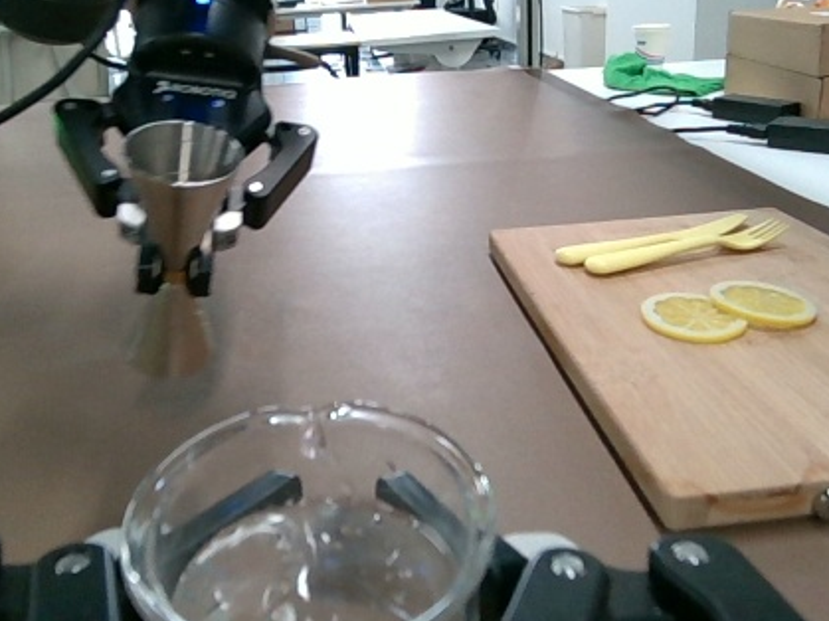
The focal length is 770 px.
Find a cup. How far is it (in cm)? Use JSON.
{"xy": [307, 542], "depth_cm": 13.5}
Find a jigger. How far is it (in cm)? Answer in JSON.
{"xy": [181, 196], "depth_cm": 28.9}
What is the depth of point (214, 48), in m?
0.333
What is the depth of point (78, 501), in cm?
34.1
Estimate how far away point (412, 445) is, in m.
0.143
